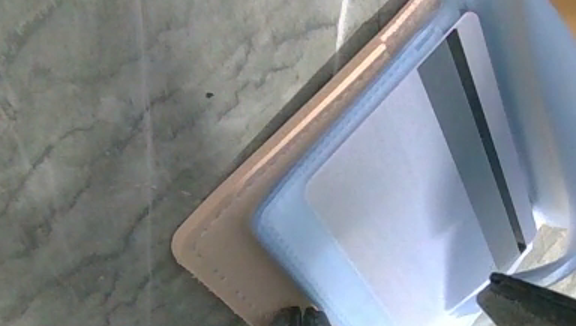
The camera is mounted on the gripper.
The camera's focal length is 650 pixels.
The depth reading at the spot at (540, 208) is 18cm.
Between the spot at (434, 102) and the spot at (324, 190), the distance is 3cm.
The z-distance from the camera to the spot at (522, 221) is 19cm.
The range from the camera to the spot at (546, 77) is 15cm.
